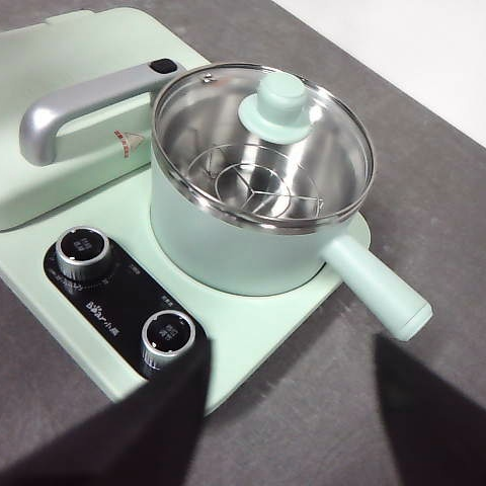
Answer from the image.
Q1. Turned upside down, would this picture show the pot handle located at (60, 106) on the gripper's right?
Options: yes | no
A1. yes

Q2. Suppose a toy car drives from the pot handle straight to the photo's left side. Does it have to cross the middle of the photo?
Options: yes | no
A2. no

